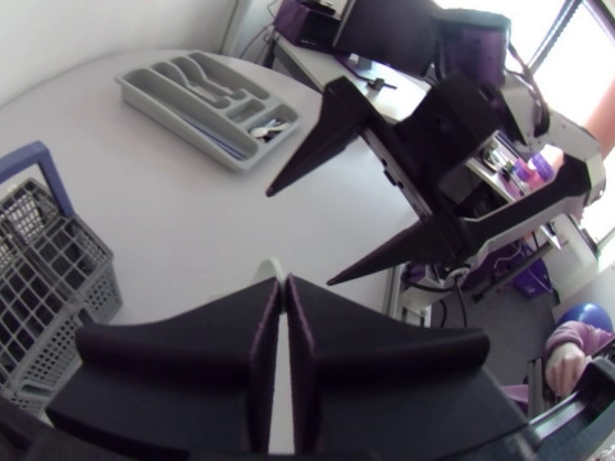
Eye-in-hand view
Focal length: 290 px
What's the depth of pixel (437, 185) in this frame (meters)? 0.183 m
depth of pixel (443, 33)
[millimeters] 151 mm
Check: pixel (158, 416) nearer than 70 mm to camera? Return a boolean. True
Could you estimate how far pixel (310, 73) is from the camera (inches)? 39.5 in
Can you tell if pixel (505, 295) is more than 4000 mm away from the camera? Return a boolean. False
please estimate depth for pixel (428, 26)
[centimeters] 110.8 cm
